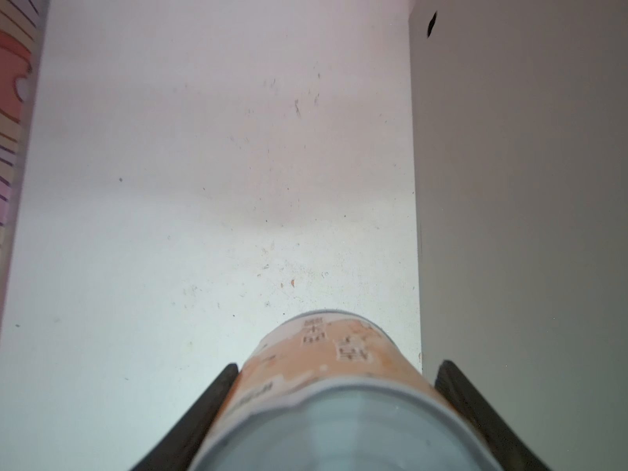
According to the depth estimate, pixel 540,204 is 14.1 cm from the camera.
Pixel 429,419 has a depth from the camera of 5.9 cm.
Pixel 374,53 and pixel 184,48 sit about 24.2 cm from each other.
